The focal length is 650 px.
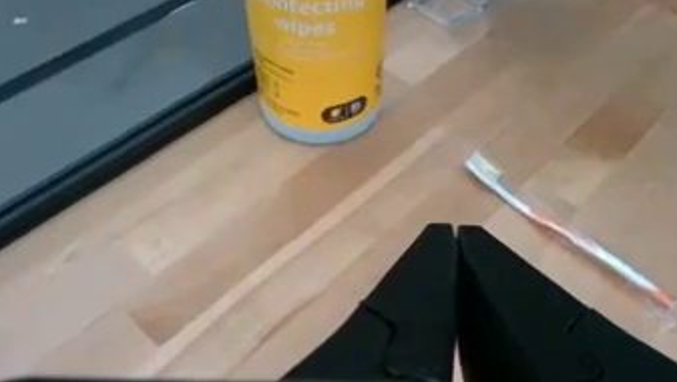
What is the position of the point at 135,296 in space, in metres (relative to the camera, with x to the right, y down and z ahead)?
(-0.139, 0.072, 0.466)

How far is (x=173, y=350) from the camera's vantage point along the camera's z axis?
0.440 m

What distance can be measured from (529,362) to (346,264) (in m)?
0.416

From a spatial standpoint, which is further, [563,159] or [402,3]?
[402,3]

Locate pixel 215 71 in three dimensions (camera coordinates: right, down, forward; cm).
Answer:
(-35.5, -35.1, 191.2)

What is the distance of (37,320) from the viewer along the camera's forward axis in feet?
1.497

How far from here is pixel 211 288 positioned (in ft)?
1.540

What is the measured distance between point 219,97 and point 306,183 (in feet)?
0.395

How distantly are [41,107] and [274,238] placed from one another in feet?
5.080

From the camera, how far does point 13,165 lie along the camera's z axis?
5.528 ft

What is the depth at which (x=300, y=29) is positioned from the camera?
1.514 ft

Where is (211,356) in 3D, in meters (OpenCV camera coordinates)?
(-0.081, 0.106, 0.436)

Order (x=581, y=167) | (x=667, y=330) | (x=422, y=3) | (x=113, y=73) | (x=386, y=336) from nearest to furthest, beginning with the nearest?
(x=386, y=336)
(x=667, y=330)
(x=581, y=167)
(x=422, y=3)
(x=113, y=73)

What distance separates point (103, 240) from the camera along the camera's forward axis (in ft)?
1.630

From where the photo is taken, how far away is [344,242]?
49.2 centimetres

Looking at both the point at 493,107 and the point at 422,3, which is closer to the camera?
the point at 493,107

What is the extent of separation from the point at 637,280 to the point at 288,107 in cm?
29.6

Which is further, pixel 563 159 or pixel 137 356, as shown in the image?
pixel 563 159

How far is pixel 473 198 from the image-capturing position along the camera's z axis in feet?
1.689

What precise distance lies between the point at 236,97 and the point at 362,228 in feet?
0.593

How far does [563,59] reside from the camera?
2.057 ft

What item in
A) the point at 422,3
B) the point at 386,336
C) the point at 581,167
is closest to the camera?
the point at 386,336
